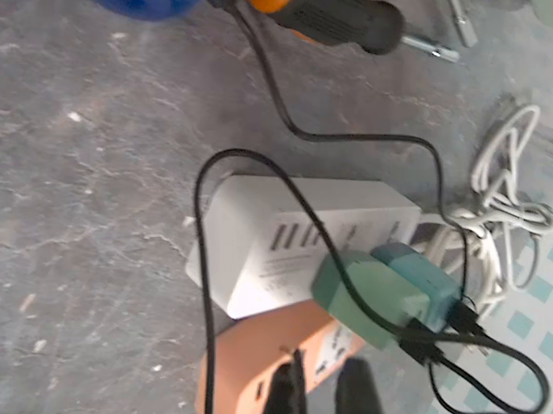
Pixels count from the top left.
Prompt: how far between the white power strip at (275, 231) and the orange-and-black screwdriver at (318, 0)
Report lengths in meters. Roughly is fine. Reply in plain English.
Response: distance from the white power strip at (275, 231) to the orange-and-black screwdriver at (318, 0) is roughly 0.09 m

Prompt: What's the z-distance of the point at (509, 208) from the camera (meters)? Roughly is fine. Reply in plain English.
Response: The point at (509, 208) sits 0.53 m from the camera.

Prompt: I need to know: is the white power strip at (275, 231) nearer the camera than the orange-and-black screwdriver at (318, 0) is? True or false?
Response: false

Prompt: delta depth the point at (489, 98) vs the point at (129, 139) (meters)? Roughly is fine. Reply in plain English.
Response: How much farther the point at (489, 98) is than the point at (129, 139) from the camera: 0.23 m.

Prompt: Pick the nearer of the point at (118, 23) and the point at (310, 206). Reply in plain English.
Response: Out of the point at (118, 23) and the point at (310, 206), closest to the camera is the point at (118, 23).

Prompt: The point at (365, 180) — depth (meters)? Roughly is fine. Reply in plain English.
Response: The camera depth at the point at (365, 180) is 0.34 m.

